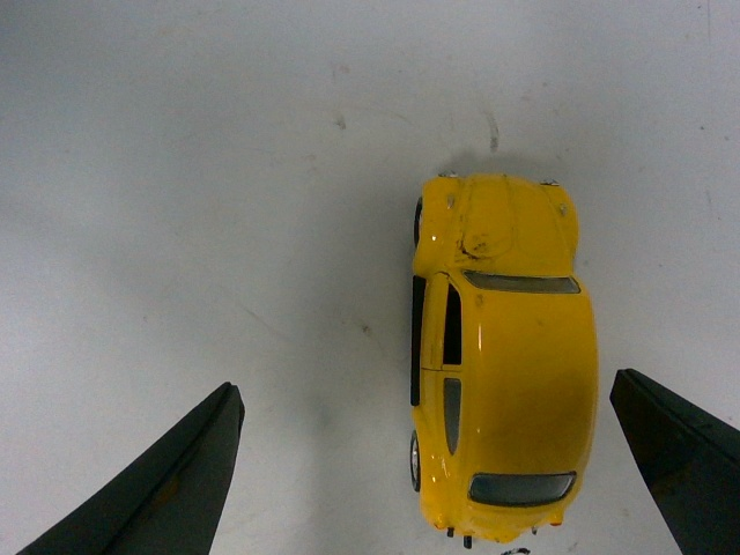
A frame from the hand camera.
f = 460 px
Compared with the jaws, is the yellow toy car on the left or the right? Hmm, right.
